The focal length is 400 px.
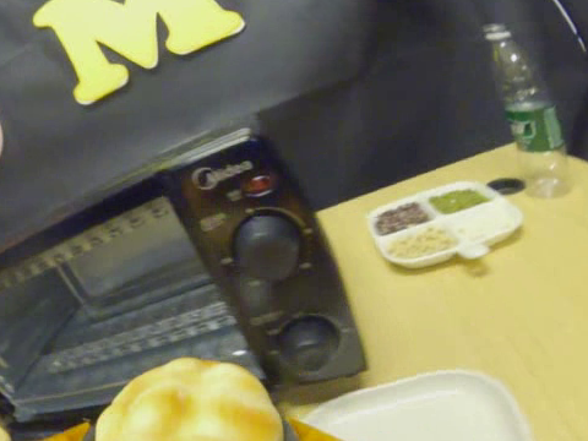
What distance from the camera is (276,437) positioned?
0.118 meters

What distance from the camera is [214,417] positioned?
0.113m

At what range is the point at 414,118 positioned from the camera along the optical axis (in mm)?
665

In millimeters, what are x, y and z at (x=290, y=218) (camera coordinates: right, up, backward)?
(-1, 1, -202)

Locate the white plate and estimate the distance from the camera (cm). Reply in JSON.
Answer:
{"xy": [440, 426], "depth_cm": 19.0}

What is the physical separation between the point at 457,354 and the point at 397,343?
0.051m

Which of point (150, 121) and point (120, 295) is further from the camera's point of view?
point (150, 121)

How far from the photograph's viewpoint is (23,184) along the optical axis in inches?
25.03

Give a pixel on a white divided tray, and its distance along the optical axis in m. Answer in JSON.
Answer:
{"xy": [444, 224], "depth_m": 0.396}

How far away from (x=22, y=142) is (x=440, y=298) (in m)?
0.753

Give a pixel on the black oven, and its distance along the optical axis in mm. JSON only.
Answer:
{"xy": [145, 292], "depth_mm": 401}

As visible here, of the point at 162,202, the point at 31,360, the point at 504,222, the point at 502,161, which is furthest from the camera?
the point at 502,161

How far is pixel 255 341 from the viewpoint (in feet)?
0.742

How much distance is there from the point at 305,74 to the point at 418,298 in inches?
18.72

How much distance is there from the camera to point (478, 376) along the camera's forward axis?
209mm

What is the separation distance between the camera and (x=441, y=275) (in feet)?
1.114

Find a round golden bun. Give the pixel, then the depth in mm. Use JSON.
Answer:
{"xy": [189, 437], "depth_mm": 104}

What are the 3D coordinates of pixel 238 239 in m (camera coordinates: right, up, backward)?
(-0.029, -0.011, -0.202)

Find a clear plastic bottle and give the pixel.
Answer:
(532, 119)

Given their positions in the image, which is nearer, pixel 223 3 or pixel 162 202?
pixel 162 202

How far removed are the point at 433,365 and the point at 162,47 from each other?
0.663m

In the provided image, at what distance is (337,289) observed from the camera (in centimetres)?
21.9
